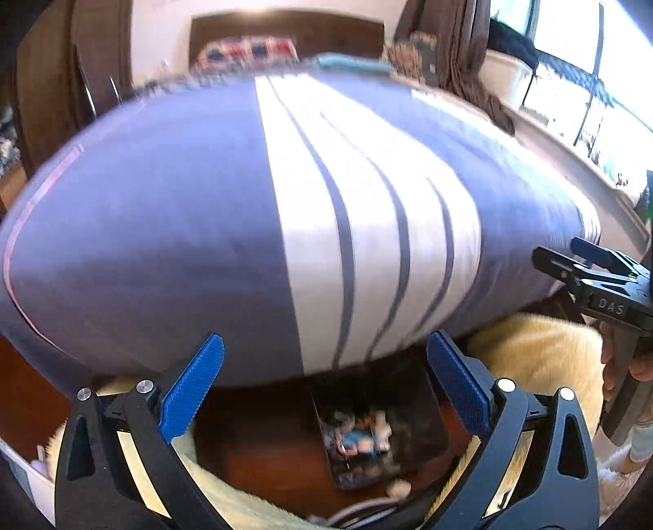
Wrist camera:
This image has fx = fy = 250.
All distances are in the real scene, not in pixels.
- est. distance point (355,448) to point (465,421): 50.1cm
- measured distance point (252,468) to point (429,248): 56.1cm
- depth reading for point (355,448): 42.9cm
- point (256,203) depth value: 18.7cm
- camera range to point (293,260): 18.6cm
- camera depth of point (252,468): 39.5cm
